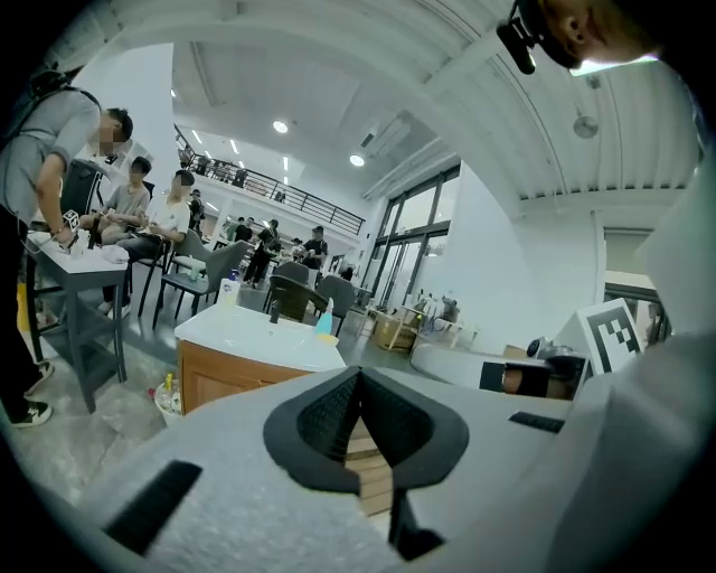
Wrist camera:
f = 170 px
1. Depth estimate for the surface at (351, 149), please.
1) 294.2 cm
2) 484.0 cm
2
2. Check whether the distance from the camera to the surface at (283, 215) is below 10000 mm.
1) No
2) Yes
2
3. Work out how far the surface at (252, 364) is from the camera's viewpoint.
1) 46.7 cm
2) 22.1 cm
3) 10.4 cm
1
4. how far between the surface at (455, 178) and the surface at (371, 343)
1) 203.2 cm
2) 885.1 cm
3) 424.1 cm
3
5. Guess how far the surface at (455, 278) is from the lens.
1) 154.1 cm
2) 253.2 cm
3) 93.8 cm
2
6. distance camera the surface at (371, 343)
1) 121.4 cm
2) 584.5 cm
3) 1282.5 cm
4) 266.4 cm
4
